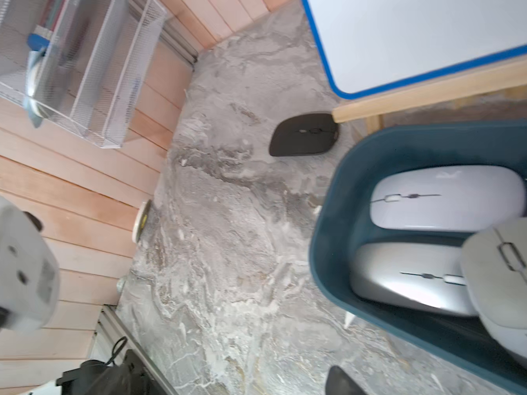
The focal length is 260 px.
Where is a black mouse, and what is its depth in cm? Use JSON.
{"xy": [305, 134], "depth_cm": 37.6}
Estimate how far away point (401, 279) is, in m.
0.24
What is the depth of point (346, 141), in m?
0.35
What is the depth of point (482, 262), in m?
0.19
